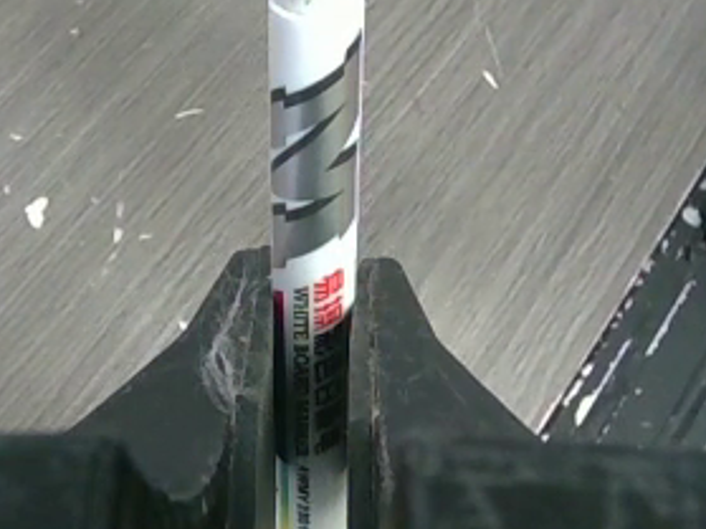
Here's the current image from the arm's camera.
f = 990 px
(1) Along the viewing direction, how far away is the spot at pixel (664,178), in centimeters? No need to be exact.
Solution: 42
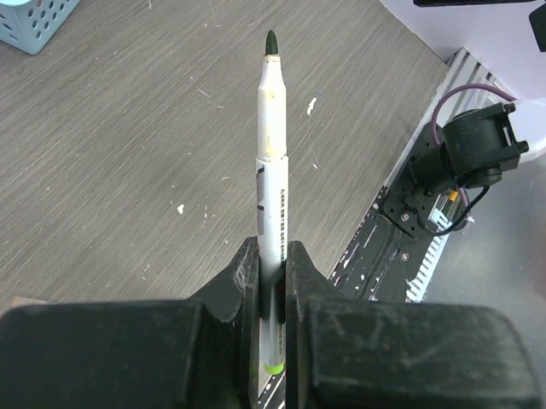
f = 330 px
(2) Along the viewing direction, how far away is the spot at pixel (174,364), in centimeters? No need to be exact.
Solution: 4
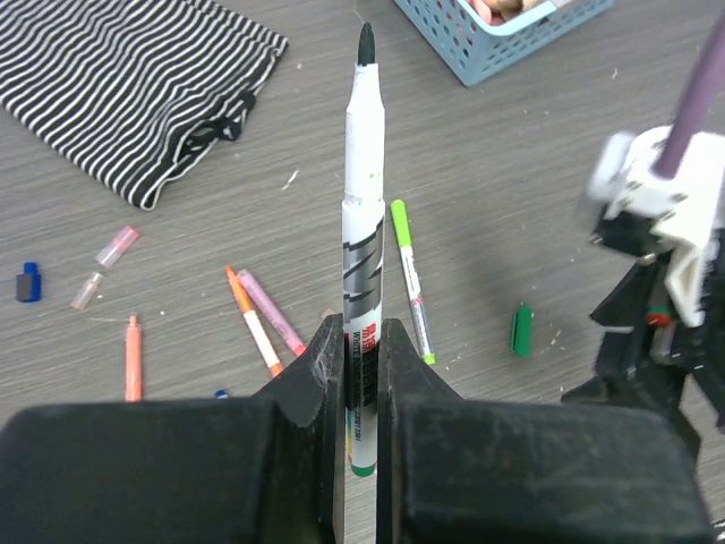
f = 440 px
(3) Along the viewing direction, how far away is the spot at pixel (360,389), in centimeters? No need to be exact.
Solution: 12
